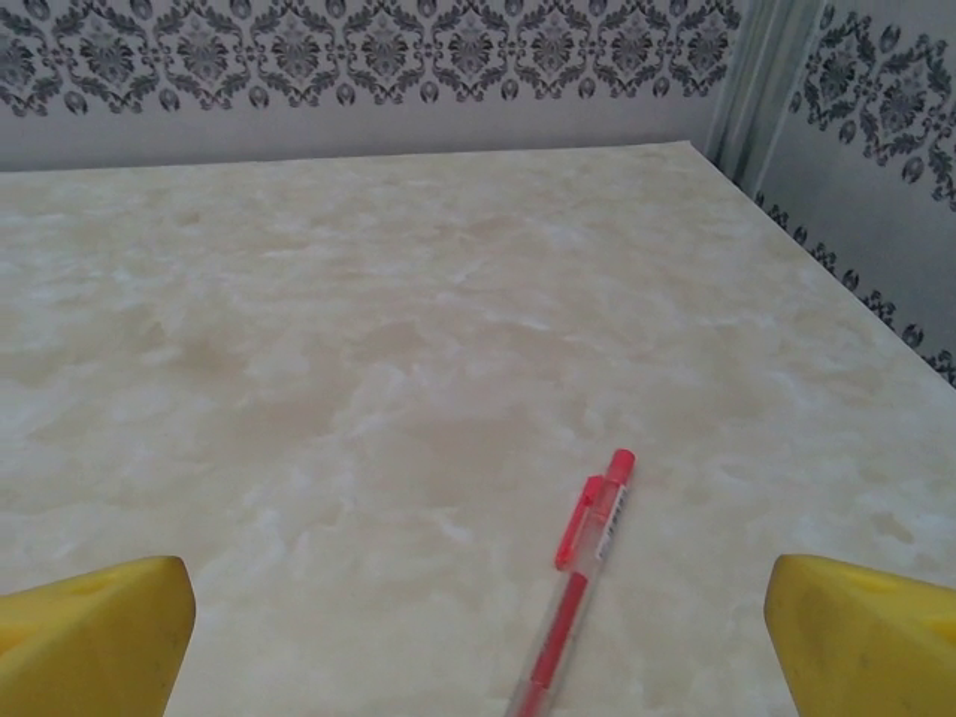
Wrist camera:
Prompt: how much to move the arm left or right and up or down so it lines up with the red pen at pixel column 575, row 598
Response: Right 3.0 cm; down 7.2 cm.

Prompt: how far away is the red pen at pixel column 575, row 598 from the camera in this shot
Response: 18.1 cm.

